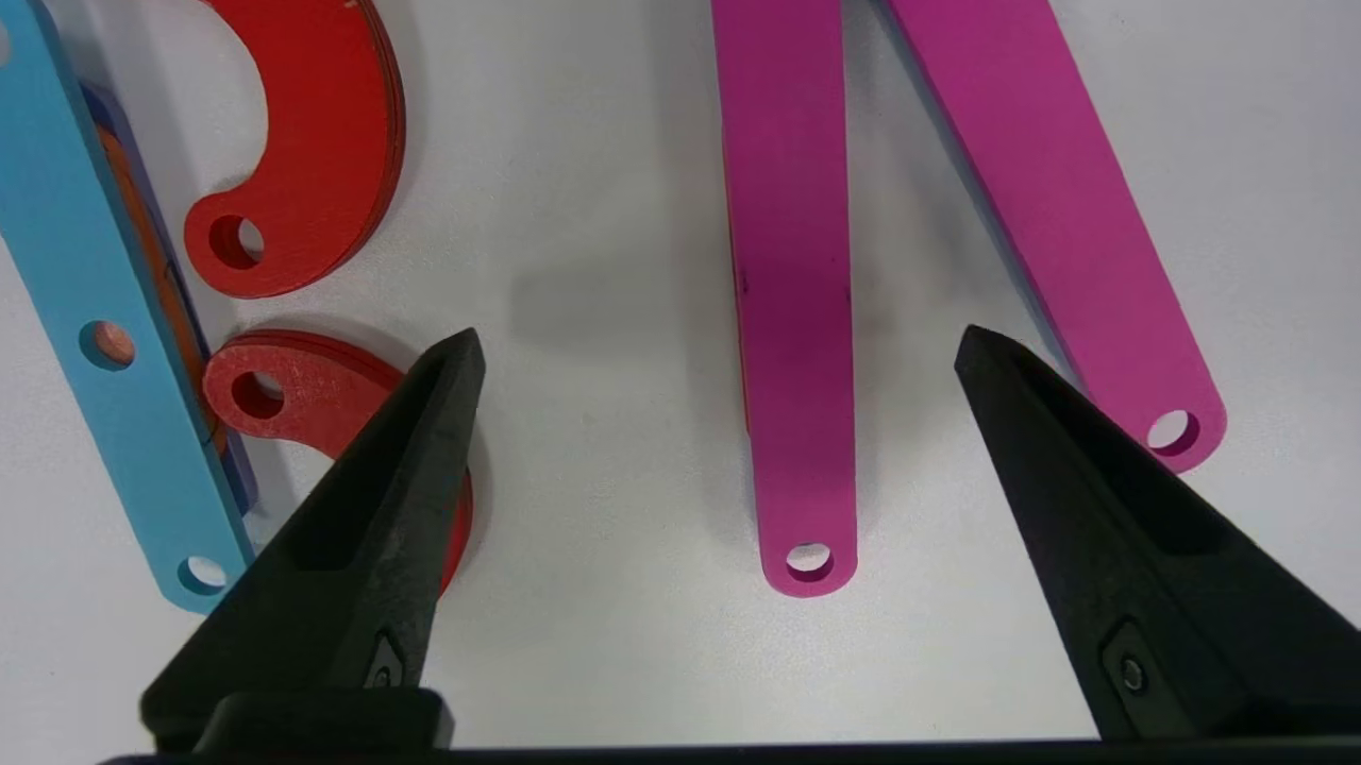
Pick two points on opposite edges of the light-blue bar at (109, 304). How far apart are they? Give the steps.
Physical span: about 2.1 cm
Edges: (45, 329), (155, 287)
Apparent span = sqrt((155 - 45)^2 + (329 - 287)^2) = 118 px
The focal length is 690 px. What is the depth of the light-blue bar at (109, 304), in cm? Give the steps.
Depth = focal length * physical span / apparent span = 690 * 2.1 / 118 = 12.3 cm
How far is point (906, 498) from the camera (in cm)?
14.7
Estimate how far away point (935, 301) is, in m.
0.13
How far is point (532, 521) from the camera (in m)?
0.15
